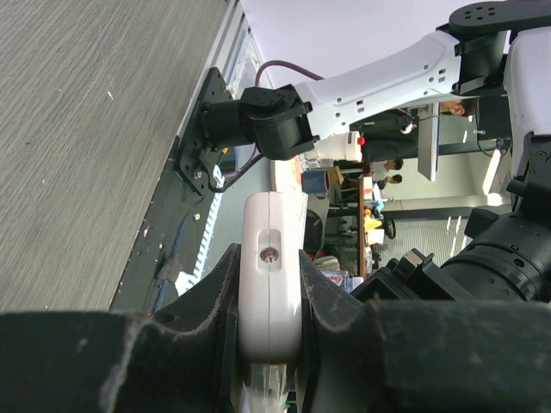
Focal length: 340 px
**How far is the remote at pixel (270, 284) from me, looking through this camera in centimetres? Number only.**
8.9

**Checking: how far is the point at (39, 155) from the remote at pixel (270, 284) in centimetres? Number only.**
24.4

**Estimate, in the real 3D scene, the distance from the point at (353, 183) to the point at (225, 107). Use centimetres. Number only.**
333.7

